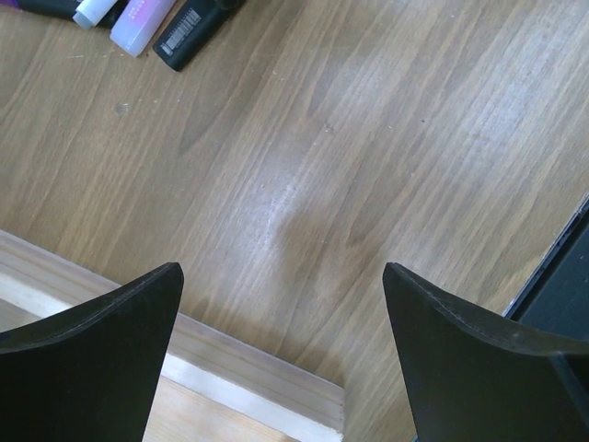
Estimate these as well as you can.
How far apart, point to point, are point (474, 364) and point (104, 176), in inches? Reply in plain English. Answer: Best guess: 10.7 inches.
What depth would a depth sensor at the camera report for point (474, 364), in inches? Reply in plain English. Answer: 2.9 inches from the camera.
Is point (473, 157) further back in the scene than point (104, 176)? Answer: nope
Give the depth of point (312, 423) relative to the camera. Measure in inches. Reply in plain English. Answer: Estimated at 8.2 inches.
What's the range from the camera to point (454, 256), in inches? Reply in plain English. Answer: I'd estimate 9.4 inches.
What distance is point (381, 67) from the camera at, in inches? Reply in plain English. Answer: Approximately 9.2 inches.
